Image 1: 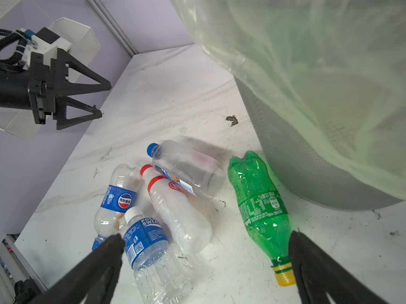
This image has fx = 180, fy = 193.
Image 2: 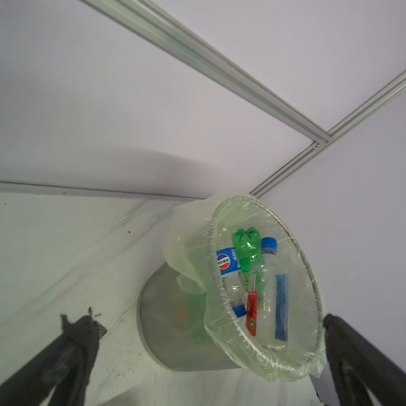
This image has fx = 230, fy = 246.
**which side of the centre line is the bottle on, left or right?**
Right

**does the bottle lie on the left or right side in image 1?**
Right

